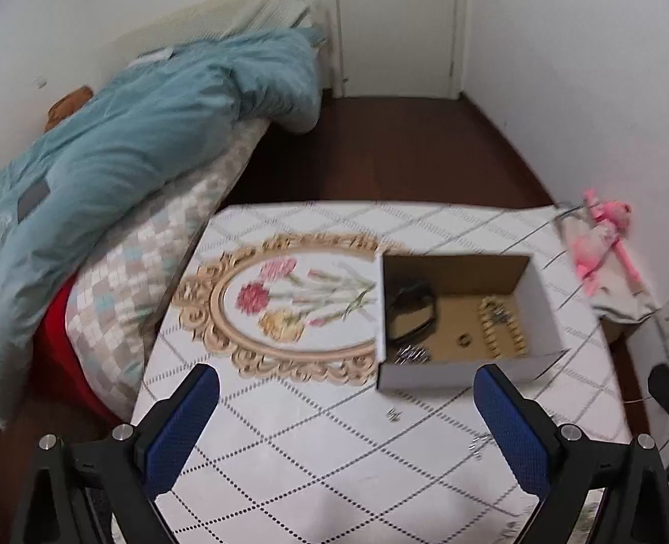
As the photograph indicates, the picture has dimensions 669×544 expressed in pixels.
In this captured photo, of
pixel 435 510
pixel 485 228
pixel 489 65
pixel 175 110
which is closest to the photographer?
pixel 435 510

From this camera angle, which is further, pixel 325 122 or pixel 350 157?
pixel 325 122

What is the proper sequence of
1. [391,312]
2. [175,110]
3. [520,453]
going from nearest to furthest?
[520,453]
[391,312]
[175,110]

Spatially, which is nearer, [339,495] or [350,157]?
[339,495]

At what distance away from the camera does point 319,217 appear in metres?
0.45

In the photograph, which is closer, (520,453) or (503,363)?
(520,453)

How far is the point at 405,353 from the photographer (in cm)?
29.8

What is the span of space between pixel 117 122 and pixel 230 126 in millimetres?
257

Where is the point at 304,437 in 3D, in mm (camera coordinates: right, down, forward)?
(-29, 152, 259)

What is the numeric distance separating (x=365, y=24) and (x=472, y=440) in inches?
86.85

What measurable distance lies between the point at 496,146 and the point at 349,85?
1121mm

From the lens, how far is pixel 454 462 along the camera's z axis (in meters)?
0.23

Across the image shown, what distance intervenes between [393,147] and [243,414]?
143.6 cm

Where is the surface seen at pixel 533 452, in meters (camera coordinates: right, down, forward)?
(0.053, 0.048, 0.060)

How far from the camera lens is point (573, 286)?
0.33 m

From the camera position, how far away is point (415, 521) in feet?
0.65

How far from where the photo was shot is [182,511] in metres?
0.21

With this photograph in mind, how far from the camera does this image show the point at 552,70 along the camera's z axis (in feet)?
2.61

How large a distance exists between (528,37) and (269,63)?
3.658 ft

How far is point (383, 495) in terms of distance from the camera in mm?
218

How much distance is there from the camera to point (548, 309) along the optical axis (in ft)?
0.83

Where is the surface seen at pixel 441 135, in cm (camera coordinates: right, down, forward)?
(57.5, -74.5, 151.6)

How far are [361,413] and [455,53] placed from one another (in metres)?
2.27
